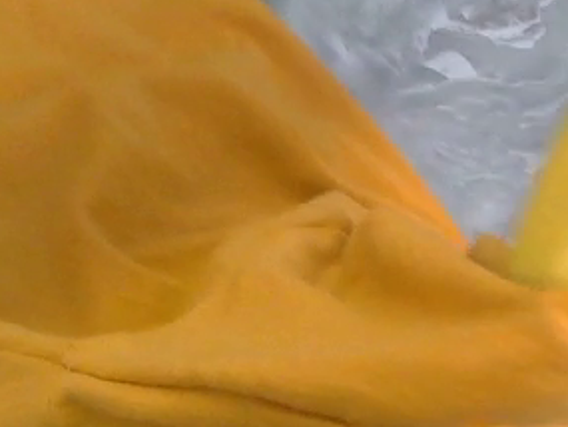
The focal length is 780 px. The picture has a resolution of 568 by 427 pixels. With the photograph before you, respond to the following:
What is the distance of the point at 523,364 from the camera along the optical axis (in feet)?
0.318

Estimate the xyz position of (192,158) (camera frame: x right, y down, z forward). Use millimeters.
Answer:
(-32, -20, 291)

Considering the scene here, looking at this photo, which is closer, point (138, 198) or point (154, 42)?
point (138, 198)

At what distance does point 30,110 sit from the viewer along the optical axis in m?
0.288

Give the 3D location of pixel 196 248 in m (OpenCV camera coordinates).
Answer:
(-0.028, 0.012, 0.267)

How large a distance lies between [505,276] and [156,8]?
25.8cm

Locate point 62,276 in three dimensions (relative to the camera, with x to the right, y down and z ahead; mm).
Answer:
(-66, 19, 253)

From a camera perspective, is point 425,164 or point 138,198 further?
point 425,164

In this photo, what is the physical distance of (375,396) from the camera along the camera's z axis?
10.8cm

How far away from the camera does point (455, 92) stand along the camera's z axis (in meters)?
0.402

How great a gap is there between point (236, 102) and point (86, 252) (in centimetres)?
8.5

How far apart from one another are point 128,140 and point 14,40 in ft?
0.188

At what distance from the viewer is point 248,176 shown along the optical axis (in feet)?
0.985

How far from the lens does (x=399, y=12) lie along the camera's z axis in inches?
16.31

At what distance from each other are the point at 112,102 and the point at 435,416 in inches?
8.70

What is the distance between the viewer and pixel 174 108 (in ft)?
0.982

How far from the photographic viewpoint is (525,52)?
1.473ft

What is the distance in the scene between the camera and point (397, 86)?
385 mm
